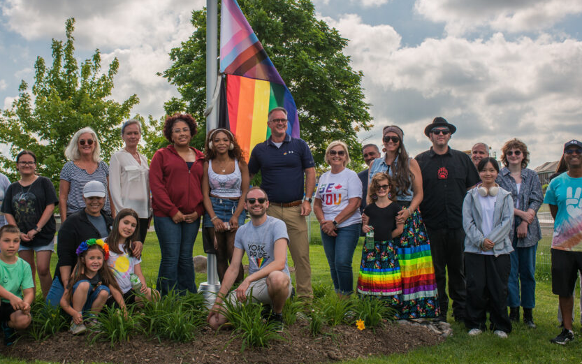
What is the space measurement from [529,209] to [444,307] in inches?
56.5

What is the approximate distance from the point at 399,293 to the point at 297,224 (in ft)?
4.30

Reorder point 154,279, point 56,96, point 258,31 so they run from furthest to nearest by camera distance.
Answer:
point 258,31
point 56,96
point 154,279

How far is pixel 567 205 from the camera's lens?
16.5ft

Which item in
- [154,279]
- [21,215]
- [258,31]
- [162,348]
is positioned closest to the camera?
[162,348]

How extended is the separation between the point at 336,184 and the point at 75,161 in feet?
9.51

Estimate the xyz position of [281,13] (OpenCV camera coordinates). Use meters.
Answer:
(-0.42, -7.18, 21.21)

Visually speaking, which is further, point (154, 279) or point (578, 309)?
point (154, 279)

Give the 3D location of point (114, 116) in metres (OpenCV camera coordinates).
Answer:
(-5.51, -2.05, 15.39)

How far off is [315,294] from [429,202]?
1.94 metres

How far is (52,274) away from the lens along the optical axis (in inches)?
417

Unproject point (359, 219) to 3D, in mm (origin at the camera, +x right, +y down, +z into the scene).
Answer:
(741, 409, 5438)

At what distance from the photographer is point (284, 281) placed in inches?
178

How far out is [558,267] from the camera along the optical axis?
499cm

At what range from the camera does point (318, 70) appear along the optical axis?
1922 cm

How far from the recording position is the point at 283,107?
6934 millimetres

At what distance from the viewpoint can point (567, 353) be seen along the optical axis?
4.57 m

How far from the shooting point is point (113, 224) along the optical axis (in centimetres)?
491

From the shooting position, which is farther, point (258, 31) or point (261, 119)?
point (258, 31)

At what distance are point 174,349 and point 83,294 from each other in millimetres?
1038

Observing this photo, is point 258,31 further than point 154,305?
Yes

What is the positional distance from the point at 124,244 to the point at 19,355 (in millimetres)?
1290

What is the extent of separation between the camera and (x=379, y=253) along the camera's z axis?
5.35 m
